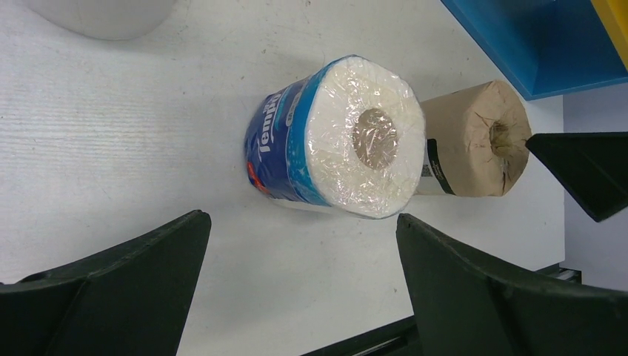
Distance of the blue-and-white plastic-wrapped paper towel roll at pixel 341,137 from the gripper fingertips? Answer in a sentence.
The Euclidean distance from the gripper fingertips to the blue-and-white plastic-wrapped paper towel roll at pixel 341,137 is 2.7 in.

